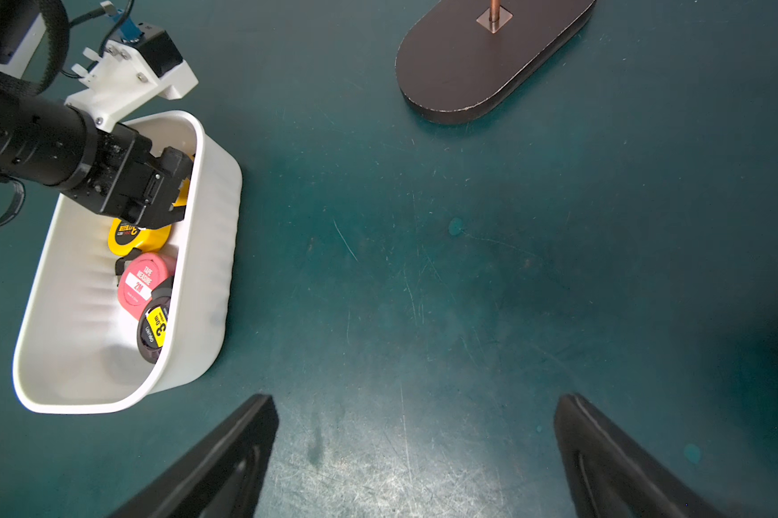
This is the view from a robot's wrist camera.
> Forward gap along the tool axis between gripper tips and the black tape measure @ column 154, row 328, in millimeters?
~142 millimeters.
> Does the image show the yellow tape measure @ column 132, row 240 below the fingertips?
No.
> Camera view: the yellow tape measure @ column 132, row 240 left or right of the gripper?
Left.
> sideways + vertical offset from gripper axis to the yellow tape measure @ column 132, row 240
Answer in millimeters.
Left 291 millimeters, down 48 millimeters.
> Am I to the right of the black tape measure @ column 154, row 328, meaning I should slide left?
Yes.
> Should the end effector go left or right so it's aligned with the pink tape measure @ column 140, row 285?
Left.
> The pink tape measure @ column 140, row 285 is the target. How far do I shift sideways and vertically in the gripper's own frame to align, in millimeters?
Left 267 millimeters, down 79 millimeters.
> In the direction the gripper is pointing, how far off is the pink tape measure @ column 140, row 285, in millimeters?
~185 millimeters.
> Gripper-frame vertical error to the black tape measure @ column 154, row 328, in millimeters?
Down 93 millimeters.
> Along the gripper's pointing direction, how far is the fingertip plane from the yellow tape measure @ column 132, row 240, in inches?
~8.6 inches.
